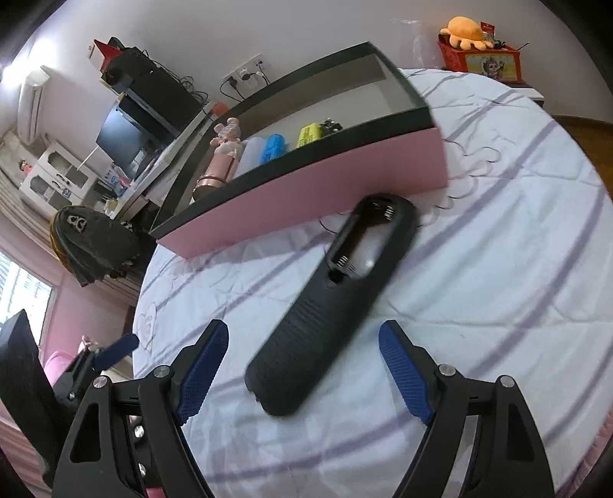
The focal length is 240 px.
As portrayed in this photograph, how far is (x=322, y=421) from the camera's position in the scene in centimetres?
10.4

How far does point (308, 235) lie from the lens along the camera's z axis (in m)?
0.17

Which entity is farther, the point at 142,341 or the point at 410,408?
the point at 142,341

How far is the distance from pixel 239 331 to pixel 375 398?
0.11 meters

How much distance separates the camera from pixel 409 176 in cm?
12.8

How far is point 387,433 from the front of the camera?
84 millimetres

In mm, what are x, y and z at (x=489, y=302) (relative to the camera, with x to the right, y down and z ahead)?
(90, 19, 87)

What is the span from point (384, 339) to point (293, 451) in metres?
0.08

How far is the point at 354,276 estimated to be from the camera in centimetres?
12.3

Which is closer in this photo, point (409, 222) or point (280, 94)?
point (409, 222)

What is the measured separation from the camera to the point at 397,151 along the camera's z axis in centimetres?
11.5

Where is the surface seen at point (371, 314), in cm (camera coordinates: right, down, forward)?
(3.7, 2.8, 12.0)

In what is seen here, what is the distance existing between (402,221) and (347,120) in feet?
0.52

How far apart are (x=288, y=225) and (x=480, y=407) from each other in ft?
0.56

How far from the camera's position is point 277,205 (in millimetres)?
167

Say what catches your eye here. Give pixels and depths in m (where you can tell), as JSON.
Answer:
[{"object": "black remote control", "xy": [333, 302], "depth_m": 0.123}, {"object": "orange plush", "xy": [465, 32]}, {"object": "red box", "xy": [482, 63]}, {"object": "pink box", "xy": [306, 199], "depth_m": 0.159}]

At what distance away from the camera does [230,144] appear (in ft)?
0.89

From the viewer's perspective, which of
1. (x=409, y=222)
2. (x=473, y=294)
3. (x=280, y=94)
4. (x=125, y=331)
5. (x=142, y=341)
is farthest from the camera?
(x=125, y=331)
